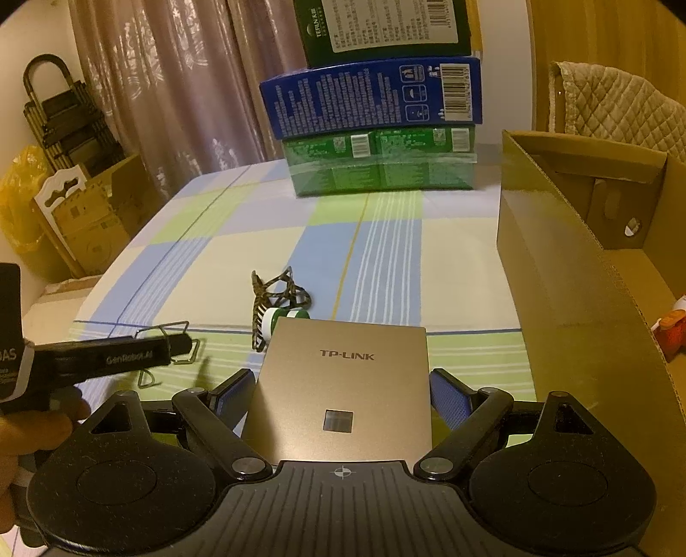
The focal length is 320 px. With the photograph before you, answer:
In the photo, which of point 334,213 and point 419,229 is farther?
point 334,213

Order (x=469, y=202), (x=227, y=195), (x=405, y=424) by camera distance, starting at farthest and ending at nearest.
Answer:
(x=227, y=195) > (x=469, y=202) > (x=405, y=424)

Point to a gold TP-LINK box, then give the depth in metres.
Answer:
(344, 385), 0.135 metres

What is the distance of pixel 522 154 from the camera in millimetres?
185

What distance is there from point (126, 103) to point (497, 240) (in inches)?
75.09

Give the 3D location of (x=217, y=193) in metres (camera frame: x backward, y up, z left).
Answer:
(-0.563, 0.197, 0.238)

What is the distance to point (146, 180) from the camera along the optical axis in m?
1.052

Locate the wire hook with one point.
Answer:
(195, 351)

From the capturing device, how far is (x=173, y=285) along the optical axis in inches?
14.70

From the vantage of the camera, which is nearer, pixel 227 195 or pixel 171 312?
pixel 171 312

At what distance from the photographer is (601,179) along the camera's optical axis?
0.219m

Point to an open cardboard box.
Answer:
[600,279]

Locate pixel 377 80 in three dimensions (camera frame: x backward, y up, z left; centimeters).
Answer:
(-32.3, 26.0, -4.3)

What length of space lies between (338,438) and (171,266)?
1.270 feet

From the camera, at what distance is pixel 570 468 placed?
0.154 feet

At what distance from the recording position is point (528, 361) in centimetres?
21.2

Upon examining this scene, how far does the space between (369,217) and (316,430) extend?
0.315 meters

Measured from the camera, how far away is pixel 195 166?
1504 mm

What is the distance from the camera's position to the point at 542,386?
0.177m

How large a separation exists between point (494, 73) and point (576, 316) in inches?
32.08

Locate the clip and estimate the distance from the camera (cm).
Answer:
[275,295], 29.2 cm
